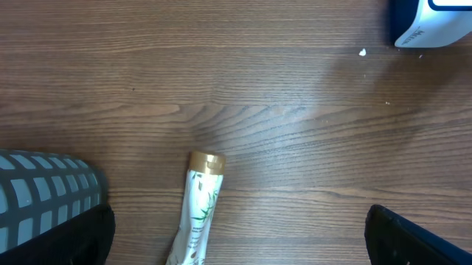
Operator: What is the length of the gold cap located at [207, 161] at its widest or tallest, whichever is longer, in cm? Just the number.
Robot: 4.6
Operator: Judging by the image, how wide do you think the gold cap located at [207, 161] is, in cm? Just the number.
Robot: 2.8
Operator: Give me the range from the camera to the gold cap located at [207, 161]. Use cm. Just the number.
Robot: 30.2
